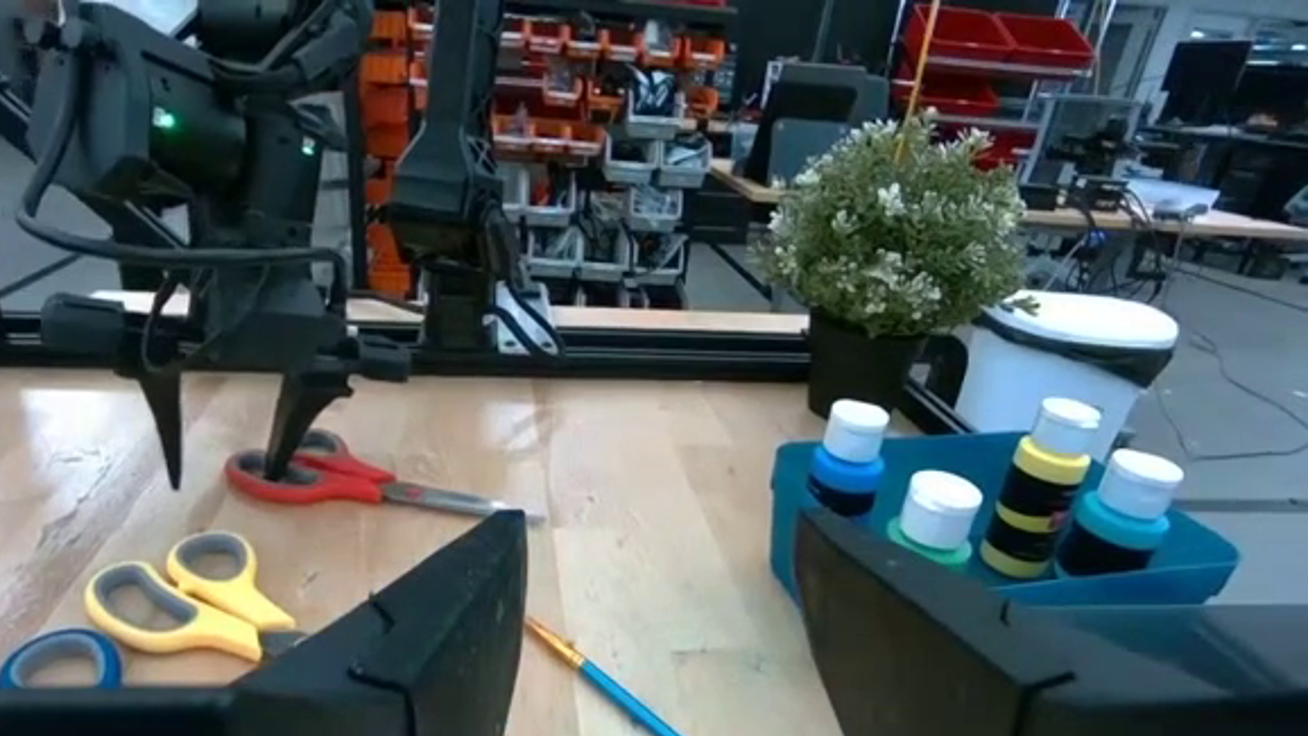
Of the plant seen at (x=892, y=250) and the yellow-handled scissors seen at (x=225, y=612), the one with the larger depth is the plant.
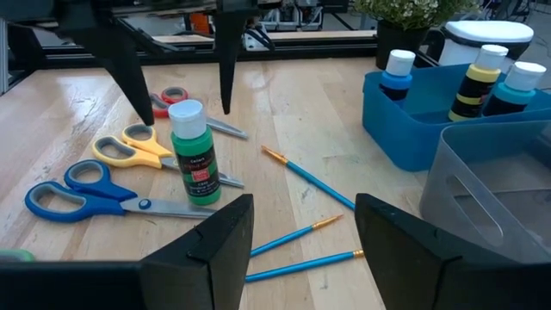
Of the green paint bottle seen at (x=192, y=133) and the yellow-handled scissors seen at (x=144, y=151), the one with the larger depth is the yellow-handled scissors.
